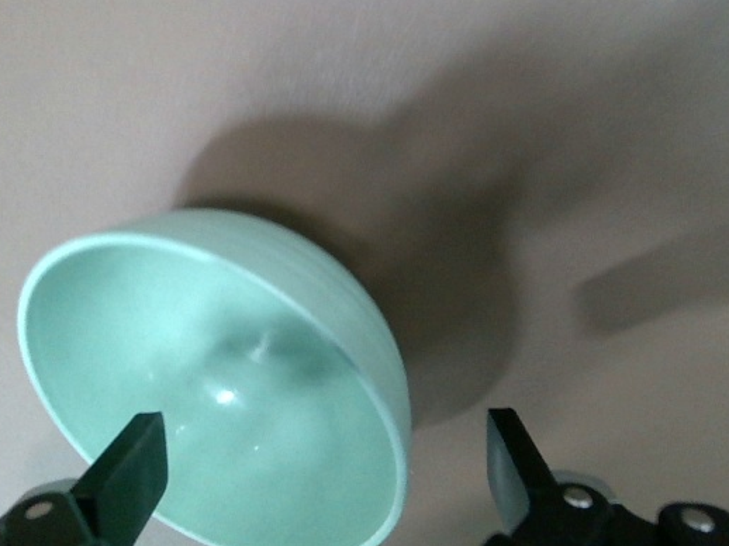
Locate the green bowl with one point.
(235, 344)
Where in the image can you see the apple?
Apple not found
